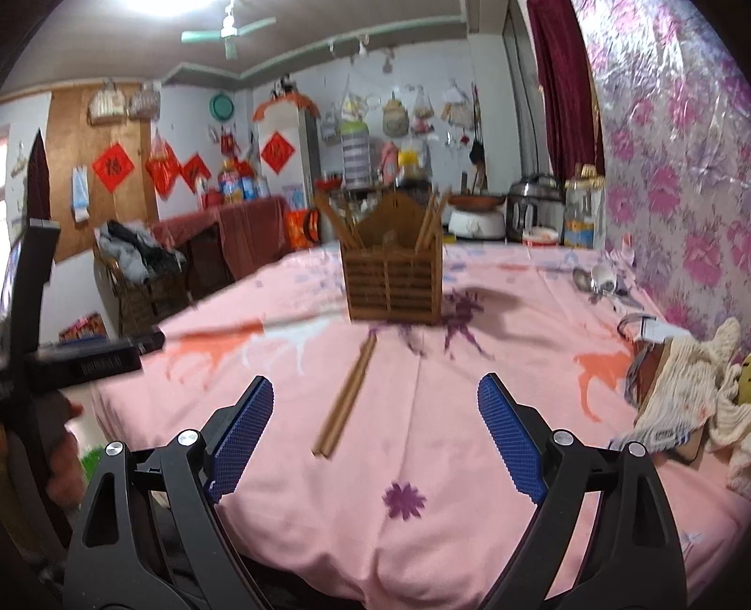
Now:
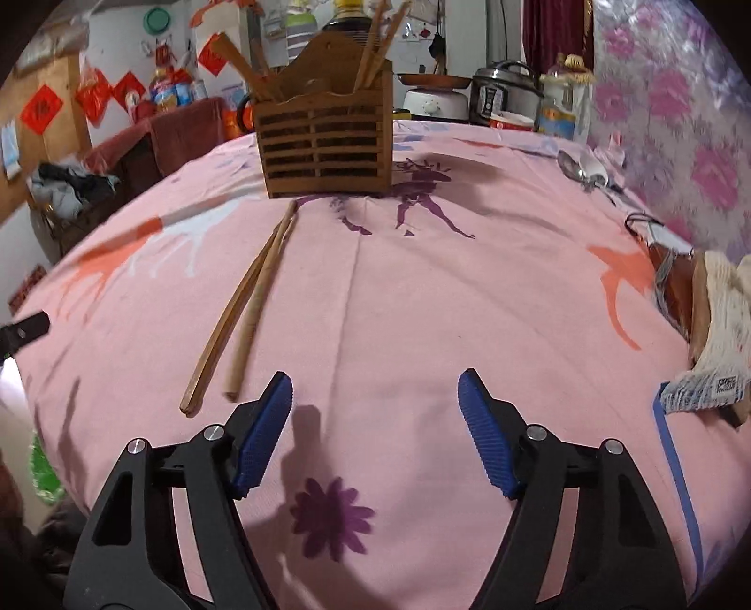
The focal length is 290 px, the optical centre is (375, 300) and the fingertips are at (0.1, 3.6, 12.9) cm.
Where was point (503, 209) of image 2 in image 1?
[519, 333]
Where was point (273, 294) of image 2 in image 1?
[363, 391]
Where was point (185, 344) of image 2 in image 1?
[308, 417]
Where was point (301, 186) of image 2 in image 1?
[375, 315]
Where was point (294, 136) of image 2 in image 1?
[372, 278]
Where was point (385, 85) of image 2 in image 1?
[437, 246]
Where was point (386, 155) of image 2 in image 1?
[438, 297]
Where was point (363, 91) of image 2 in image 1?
[423, 252]
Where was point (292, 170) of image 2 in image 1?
[369, 303]
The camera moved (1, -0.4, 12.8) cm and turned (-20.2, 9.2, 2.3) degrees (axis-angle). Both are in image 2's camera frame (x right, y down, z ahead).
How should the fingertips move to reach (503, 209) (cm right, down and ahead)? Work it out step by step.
Match in image 1: (519, 333)
Lens distortion: too large to triangulate
Depth: about 25.6 cm
Right of the camera: about 12.6 cm
Down from the camera: about -8.9 cm
From the fingertips = (right, down, depth) - fingertips = (12.6, -8.9, 25.6) - (0.1, 3.6, 12.9) = (12.5, -12.5, 12.7) cm
Would closing now pinch that exact spot? no
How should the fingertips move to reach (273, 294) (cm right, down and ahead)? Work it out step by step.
Match in image 1: (363, 391)
Lens distortion: too large to triangulate
Depth: about 18.1 cm
Right of the camera: about -6.7 cm
Down from the camera: about -0.3 cm
From the fingertips = (right, down, depth) - fingertips = (-6.7, -0.3, 18.1) - (0.1, 3.6, 12.9) = (-6.8, -3.9, 5.2) cm
Would closing now pinch that exact spot? no
